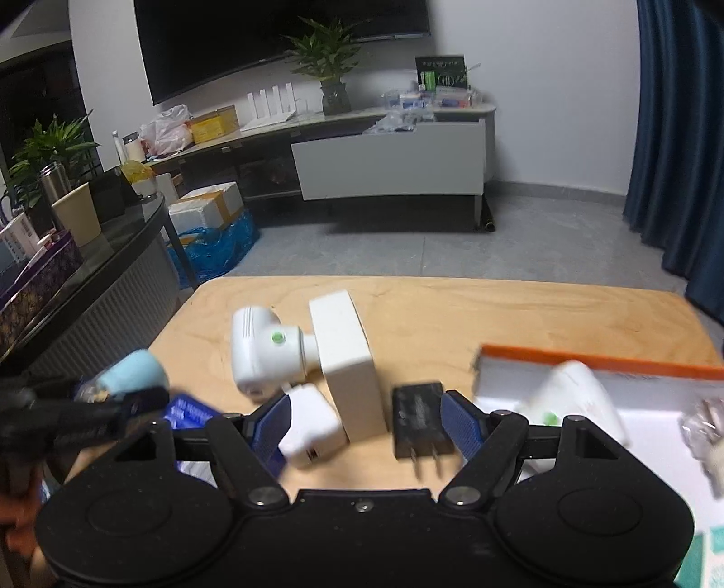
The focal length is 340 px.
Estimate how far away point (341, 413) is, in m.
0.17
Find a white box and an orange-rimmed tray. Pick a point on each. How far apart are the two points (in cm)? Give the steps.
White box: at (351, 367), depth ≈ 15.4 cm
Orange-rimmed tray: at (602, 362), depth ≈ 15.8 cm
Difference in the image plane ≈ 14.2 cm
Depth difference = 15.8 − 15.4 = 0.4 cm
Total distance = √(difference in the image plane² + depth difference²) = √(14.2² + 0.4²) = 14.2 cm
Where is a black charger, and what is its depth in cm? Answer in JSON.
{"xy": [419, 419], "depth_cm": 18.3}
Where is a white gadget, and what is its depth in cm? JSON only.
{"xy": [260, 351], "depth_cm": 21.1}
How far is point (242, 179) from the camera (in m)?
1.15
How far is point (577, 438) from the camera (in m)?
0.07
